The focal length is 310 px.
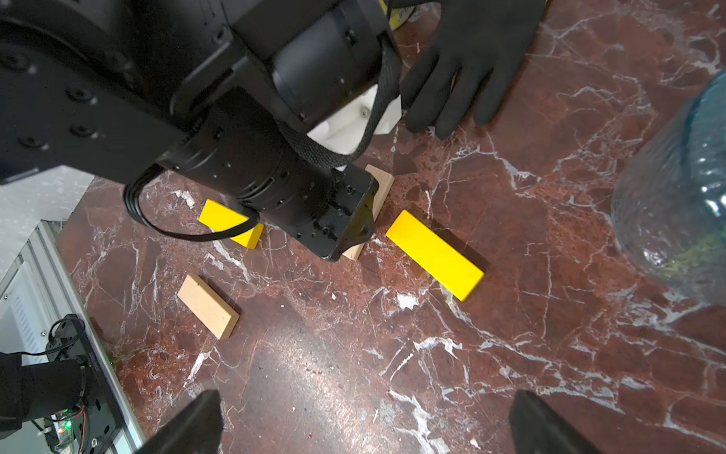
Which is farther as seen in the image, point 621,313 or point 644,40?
point 644,40

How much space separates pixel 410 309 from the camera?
0.295 metres

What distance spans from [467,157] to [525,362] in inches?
6.90

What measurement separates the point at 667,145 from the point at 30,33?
0.269 meters

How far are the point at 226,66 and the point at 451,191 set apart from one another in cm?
23.0

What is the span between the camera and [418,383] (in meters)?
0.280

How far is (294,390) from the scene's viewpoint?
32.4cm

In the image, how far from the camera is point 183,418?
79mm

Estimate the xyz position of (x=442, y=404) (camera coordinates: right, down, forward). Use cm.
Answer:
(6.9, 14.4, 27.0)

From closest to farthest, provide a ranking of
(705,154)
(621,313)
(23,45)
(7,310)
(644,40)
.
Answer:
(23,45)
(705,154)
(621,313)
(644,40)
(7,310)

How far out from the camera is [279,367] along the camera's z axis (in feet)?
1.100

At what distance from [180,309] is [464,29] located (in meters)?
0.447

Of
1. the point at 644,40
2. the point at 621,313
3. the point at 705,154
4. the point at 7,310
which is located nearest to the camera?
the point at 705,154

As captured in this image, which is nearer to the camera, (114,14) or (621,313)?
(114,14)

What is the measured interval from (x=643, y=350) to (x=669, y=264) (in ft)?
0.237

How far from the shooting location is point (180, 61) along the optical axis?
0.119m

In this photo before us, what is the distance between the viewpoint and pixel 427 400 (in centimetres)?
27.4

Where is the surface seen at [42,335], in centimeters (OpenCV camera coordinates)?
(-51.2, 16.2, 49.9)

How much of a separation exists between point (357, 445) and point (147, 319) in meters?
0.327

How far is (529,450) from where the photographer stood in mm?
85

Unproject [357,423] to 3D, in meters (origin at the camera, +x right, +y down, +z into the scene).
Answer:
(-0.005, 0.172, 0.293)

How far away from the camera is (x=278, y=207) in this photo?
0.197 metres
